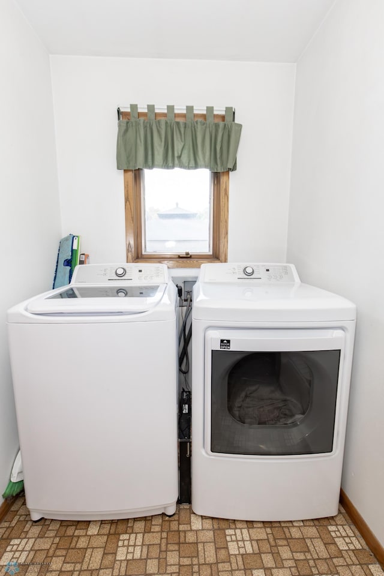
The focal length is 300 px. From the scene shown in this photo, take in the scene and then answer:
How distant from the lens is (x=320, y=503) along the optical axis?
1.39 m

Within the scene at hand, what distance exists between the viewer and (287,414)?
1.37 metres

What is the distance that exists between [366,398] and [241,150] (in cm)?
175

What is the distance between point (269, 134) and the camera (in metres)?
2.15

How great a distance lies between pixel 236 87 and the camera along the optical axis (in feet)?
6.84

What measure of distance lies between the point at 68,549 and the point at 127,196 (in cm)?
198

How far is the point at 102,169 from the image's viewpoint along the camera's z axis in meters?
2.12

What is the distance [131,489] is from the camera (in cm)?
136

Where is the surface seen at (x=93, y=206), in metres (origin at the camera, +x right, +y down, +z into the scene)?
(-0.71, -0.59, 2.16)

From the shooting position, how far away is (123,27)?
68.2 inches

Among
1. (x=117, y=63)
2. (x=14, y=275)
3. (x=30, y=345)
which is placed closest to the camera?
(x=30, y=345)

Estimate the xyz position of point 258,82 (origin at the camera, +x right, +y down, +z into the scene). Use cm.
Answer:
(46, -144, 209)

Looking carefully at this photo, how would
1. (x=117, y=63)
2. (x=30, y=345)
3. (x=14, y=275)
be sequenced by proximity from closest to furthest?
1. (x=30, y=345)
2. (x=14, y=275)
3. (x=117, y=63)

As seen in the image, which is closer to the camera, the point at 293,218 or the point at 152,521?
the point at 152,521

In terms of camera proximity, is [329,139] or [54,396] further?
[329,139]

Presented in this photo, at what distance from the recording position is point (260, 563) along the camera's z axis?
4.01 ft

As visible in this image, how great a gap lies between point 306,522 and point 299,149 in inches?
84.9

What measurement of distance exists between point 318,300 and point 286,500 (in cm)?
94

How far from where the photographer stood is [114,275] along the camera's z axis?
1.89 meters

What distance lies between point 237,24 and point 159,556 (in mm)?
2690

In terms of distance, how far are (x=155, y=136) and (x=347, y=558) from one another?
2.47m

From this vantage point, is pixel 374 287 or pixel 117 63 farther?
pixel 117 63

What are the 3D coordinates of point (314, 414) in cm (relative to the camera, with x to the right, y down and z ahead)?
(55, 57, 134)
